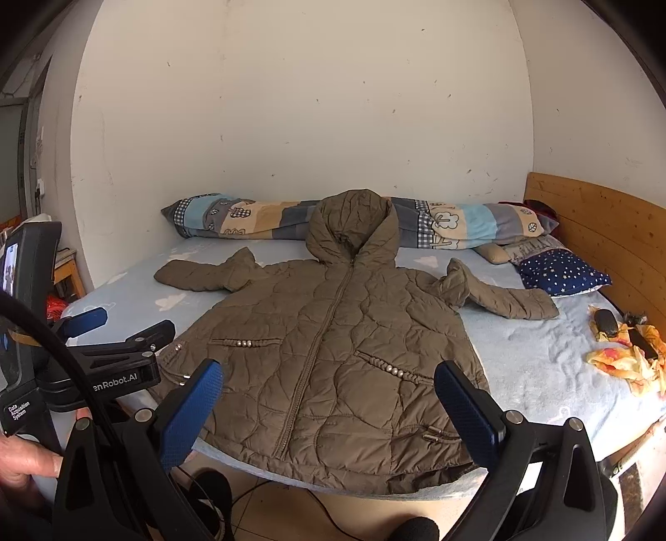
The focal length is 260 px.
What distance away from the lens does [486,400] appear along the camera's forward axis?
7.6 centimetres

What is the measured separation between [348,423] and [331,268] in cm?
47.5

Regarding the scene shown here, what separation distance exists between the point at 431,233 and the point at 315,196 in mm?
745

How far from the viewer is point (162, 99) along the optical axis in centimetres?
79.3

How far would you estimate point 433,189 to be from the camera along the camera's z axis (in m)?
1.24

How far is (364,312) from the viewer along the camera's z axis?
0.47 meters

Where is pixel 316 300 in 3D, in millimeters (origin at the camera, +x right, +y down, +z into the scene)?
(-25, 29, 515)

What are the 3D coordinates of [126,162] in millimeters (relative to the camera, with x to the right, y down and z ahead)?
(-847, -518, 724)

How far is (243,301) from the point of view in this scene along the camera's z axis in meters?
0.51

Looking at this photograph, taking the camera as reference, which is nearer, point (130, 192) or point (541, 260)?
point (541, 260)

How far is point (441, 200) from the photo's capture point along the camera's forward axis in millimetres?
1261

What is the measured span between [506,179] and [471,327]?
1149mm

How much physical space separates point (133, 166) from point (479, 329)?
1353mm

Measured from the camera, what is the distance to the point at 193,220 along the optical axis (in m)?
1.02

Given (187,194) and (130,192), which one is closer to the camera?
(130,192)

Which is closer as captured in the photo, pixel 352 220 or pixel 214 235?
pixel 352 220

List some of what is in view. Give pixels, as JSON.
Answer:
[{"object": "star-print navy pillow", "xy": [562, 273]}, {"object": "wooden headboard", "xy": [600, 225]}, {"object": "crumpled yellow cloth", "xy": [624, 360]}]

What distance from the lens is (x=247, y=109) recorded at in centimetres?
119.3
